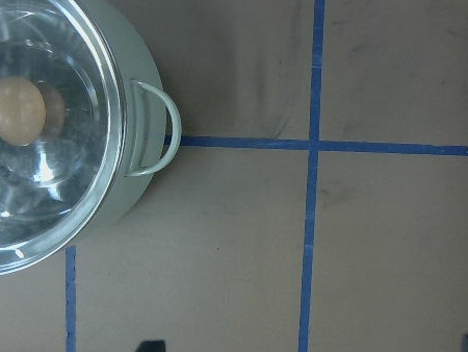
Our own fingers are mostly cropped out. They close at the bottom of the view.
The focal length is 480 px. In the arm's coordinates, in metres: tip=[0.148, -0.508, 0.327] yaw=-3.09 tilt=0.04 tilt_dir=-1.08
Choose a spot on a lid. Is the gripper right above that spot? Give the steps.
Lid: at (32, 123)
Spot straight below the gripper: (293, 210)
Offset right in the picture: about -0.218 m
Offset up in the picture: about 0.087 m
Picture right, in the arm's axes = (cos(yaw), sin(yaw)) = (cos(-3.09), sin(-3.09)) = (-0.999, -0.052)
Picture up, in the arm's axes = (-sin(yaw), cos(yaw)) = (0.052, -0.999)
Move = offset right * picture right + offset up * picture up = -0.218 * (-0.999, -0.052) + 0.087 * (0.052, -0.999) = (0.222, -0.076) m
New position = tip + move = (0.148, -0.508) + (0.222, -0.076) = (0.370, -0.584) m
Distance to move = sqrt(0.222^2 + (-0.076)^2) = 0.235 m
Lined up (within 0.02 m)? 0.235 >= 0.02, so no
